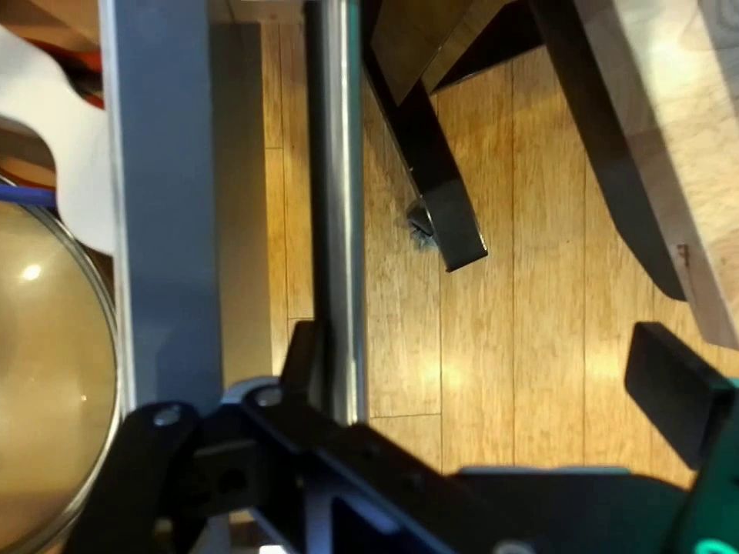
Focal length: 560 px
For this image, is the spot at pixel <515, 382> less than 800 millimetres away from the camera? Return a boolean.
false
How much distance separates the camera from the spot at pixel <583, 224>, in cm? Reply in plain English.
The spot at pixel <583, 224> is at a depth of 104.2 centimetres.
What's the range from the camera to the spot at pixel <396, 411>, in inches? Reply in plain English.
The spot at pixel <396, 411> lies at roughly 39.7 inches from the camera.
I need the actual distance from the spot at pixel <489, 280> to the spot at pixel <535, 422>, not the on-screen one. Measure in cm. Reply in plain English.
The spot at pixel <535, 422> lies at a distance from the spot at pixel <489, 280> of about 27.8 centimetres.
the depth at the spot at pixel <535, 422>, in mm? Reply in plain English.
From where the picture was taken, the spot at pixel <535, 422> is about 1044 millimetres away.
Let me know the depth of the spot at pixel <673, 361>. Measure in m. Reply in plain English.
The depth of the spot at pixel <673, 361> is 0.138 metres.
